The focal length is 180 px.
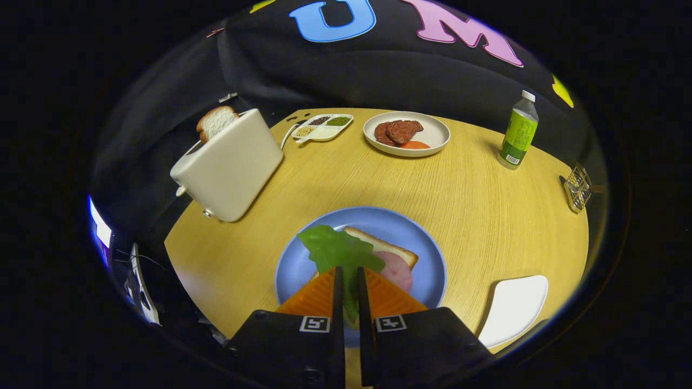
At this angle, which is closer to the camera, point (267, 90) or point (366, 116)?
point (366, 116)

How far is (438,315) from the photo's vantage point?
61 millimetres

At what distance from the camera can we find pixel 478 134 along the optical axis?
1.150ft

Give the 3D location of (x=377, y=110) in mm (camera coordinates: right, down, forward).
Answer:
(85, -337, 496)

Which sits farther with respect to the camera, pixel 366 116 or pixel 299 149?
pixel 366 116

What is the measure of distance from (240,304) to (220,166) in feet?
0.800

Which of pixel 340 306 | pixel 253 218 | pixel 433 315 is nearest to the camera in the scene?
pixel 433 315

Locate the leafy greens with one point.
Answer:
(337,249)

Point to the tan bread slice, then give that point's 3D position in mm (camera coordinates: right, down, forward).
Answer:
(384,246), at (38, 57, 191)

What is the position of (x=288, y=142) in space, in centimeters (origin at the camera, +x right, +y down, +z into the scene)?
(-16.6, -18.2, 43.4)

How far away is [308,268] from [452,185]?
0.261 m

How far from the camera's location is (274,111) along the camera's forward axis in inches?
27.94

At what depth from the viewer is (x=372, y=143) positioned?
0.340 m

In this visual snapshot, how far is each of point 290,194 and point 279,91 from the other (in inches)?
26.18

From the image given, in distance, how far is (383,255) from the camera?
0.579 feet

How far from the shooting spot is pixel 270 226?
264 millimetres

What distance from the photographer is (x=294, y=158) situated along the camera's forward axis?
0.378 meters

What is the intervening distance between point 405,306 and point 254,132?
348mm

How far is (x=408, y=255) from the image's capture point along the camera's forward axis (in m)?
0.179
